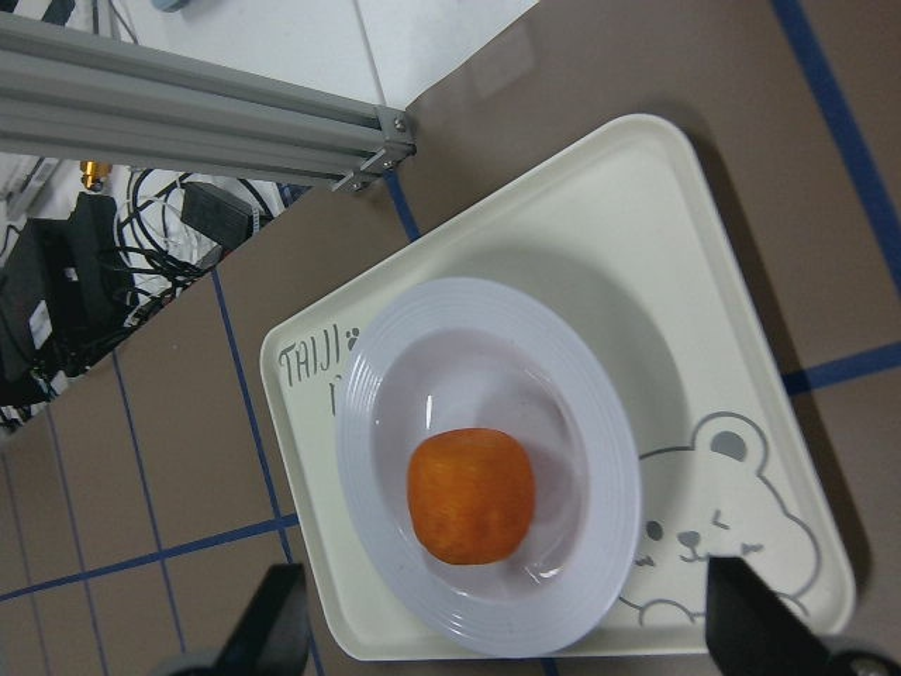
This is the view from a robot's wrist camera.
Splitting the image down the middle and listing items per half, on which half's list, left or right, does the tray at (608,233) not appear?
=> left
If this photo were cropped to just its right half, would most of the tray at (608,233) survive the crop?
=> yes
